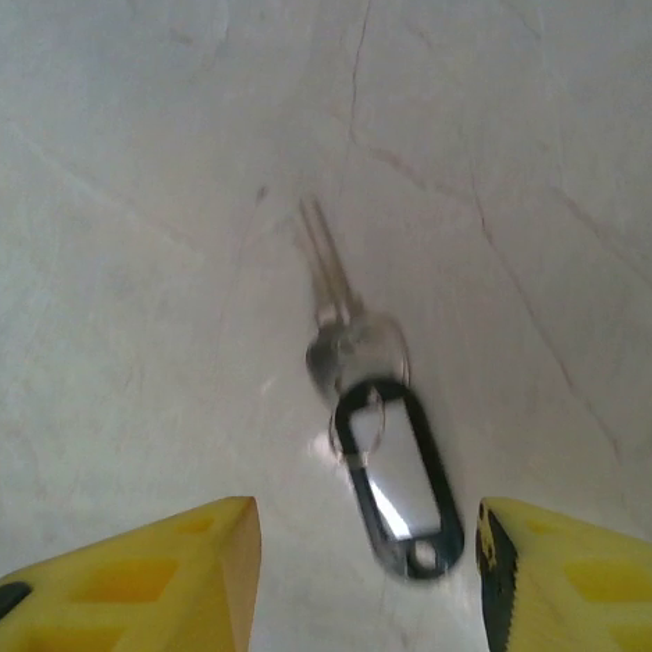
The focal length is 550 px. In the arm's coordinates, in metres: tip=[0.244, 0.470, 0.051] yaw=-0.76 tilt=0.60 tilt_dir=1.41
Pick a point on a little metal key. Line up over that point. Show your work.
Little metal key: pixel (338, 312)
Spot straight below the gripper: (420, 477)
Gap right in the image ≈ -0.020 m
Gap up in the image ≈ 0.039 m
Image right, in the arm's axes = (cos(yaw), sin(yaw)) = (cos(-0.76), sin(-0.76)) = (0.725, -0.689)
Image up, in the arm's axes = (-sin(yaw), cos(yaw)) = (0.689, 0.725)
Move = gap right × image right + gap up × image up = -0.020 × (0.725, -0.689) + 0.039 × (0.689, 0.725) = (0.012, 0.042) m
New position = tip + move = (0.244, 0.470) + (0.012, 0.042) = (0.256, 0.512) m
Distance to move = √(0.012² + 0.042²) = 0.044 m
Lined up already (within 0.02 m)? 0.044 ≥ 0.02, so no
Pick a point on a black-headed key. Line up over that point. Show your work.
Black-headed key: pixel (355, 349)
Spot straight below the gripper: (420, 477)
Gap right in the image ≈ -0.016 m
Gap up in the image ≈ 0.029 m
Image right, in the arm's axes = (cos(yaw), sin(yaw)) = (cos(-0.76), sin(-0.76)) = (0.725, -0.689)
Image up, in the arm's axes = (-sin(yaw), cos(yaw)) = (0.689, 0.725)
Move = gap right × image right + gap up × image up = -0.016 × (0.725, -0.689) + 0.029 × (0.689, 0.725) = (0.008, 0.032) m
New position = tip + move = (0.244, 0.470) + (0.008, 0.032) = (0.252, 0.502) m
Distance to move = √(0.008² + 0.032²) = 0.033 m
Lined up already (within 0.02 m)? 0.033 ≥ 0.02, so no
